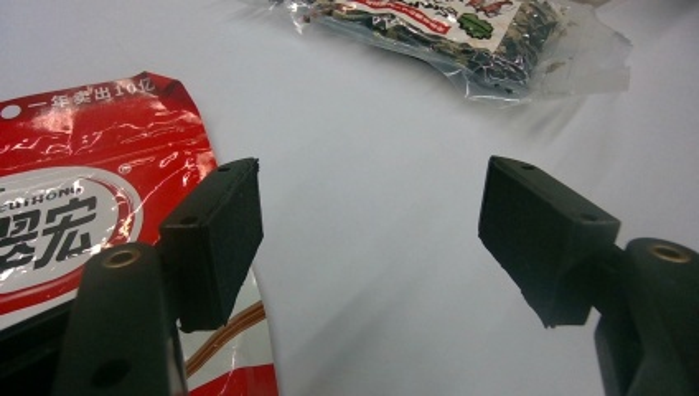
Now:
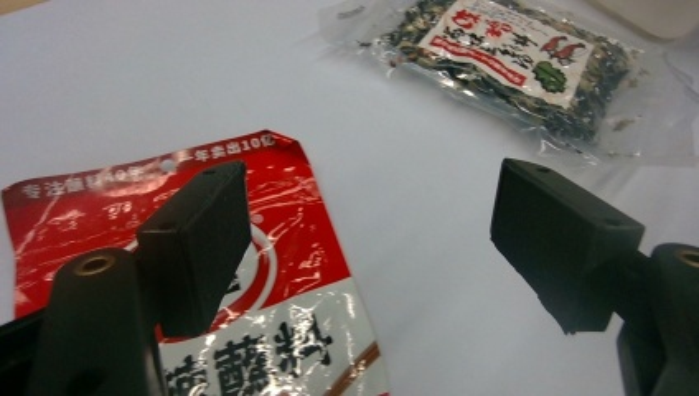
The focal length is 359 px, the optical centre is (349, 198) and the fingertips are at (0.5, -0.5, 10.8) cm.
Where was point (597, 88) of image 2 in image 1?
[526, 37]
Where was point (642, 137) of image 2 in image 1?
[574, 77]
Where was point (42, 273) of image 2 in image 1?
out of view
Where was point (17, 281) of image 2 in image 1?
out of view
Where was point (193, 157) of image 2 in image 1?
[48, 103]
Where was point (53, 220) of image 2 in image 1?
out of view
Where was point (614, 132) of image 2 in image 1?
[546, 74]
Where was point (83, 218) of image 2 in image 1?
out of view
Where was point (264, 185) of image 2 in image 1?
[138, 135]
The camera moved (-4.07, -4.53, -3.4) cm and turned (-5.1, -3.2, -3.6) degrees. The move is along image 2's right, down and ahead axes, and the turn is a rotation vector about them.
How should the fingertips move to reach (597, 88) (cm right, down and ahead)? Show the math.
In image 1: (526, 37)
Lens distortion: small
Without the rotation = (526, 37) rotated by (5.1, 3.2, 3.6) degrees = (572, 4)
Disparity in y = 4 − 88 = -84 px
Pixels from centre = 4 − 198 = -194 px
Depth = (focal length × move down − pixels from centre × move ahead) / disparity = (359 × (-4.53) − (-194) × (-3.4)) / (-84) = (-1626.27 − 659.6) / (-84) = -2285.87 / (-84) = 27.2 cm
Right of the camera ≈ 19.0 cm
Down from the camera ≈ -8.5 cm
Offset = (right, down, depth) − fingertips = (19.0, -8.5, 27.2) − (0.5, -0.5, 10.8) = (18.5, -8.0, 16.4) cm
Between the fingers? no
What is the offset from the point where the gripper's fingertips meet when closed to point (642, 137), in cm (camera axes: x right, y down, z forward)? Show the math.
In image 1: (574, 77)
Lens distortion: small
Without the rotation = (574, 77) rotated by (5.1, 3.2, 3.6) degrees = (620, 51)
Disparity in y = 51 − 137 = -86 px
Pixels from centre = 51 − 198 = -147 px
Depth = (focal length × move down − pixels from centre × move ahead) / disparity = (359 × (-4.53) − (-147) × (-3.4)) / (-86) = (-1626.27 − 499.8) / (-86) = -2126.07 / (-86) = 24.7 cm
Right of the camera ≈ 20.3 cm
Down from the camera ≈ -4.2 cm
Offset = (right, down, depth) − fingertips = (20.3, -4.2, 24.7) − (0.5, -0.5, 10.8) = (19.8, -3.7, 13.9) cm
Between the fingers? no
